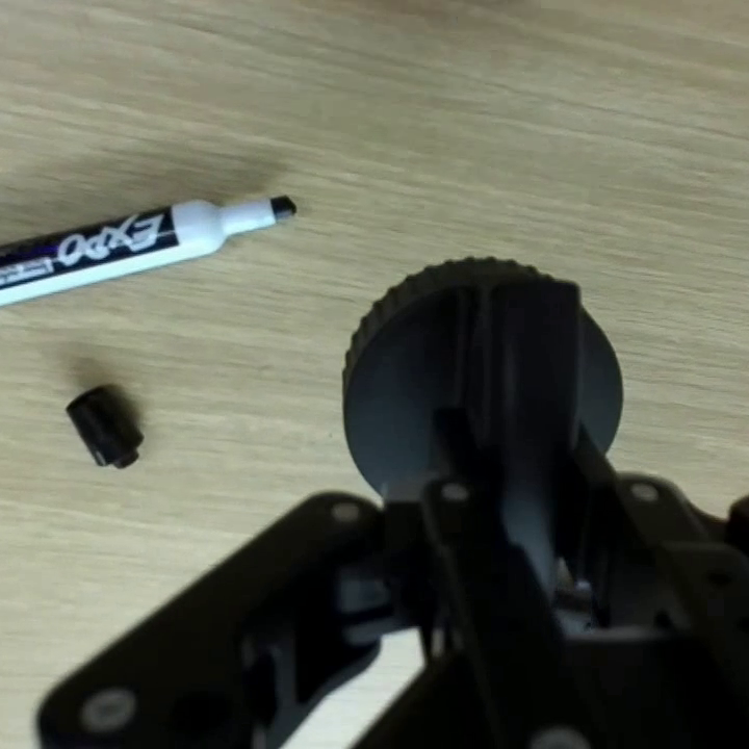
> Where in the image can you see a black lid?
(398, 385)
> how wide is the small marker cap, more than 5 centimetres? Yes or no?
no
